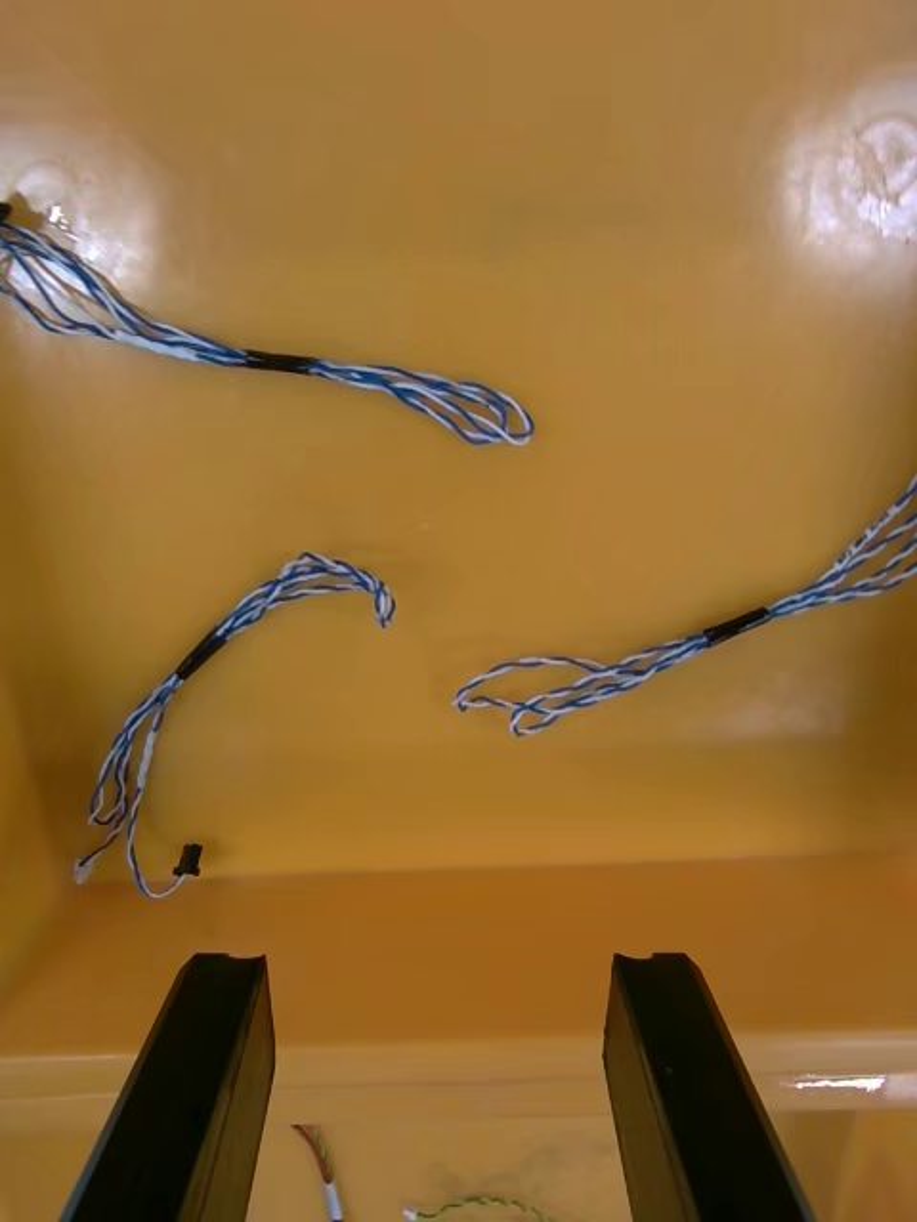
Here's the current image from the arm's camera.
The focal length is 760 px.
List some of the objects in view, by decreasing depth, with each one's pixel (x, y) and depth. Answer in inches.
- green yellow wire: [472, 1201]; 12.8 in
- blue white twisted cable: [115, 802]; 9.9 in
- blue white twisted cable: [883, 558]; 8.7 in
- blue white twisted cable: [52, 285]; 7.7 in

